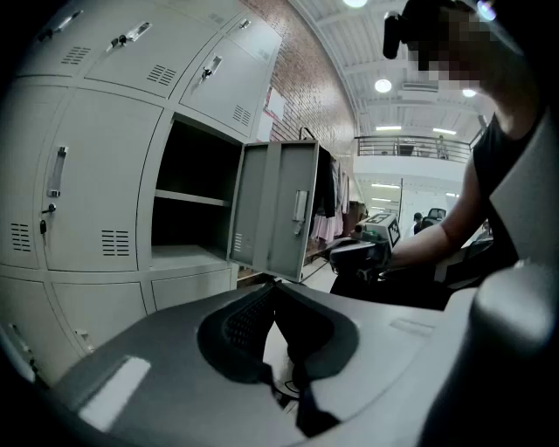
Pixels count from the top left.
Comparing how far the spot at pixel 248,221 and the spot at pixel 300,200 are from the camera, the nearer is the spot at pixel 300,200.
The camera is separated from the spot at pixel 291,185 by 0.388 m.
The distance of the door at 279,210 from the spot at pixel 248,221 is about 0.114 m.
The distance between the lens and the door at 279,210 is 0.400 m.
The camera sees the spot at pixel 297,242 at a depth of 0.382 m.
